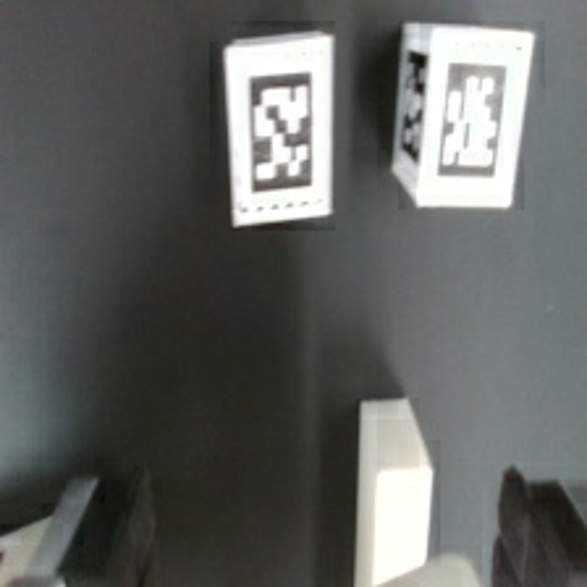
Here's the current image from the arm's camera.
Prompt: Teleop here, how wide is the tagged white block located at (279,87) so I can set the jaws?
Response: 3.2 cm

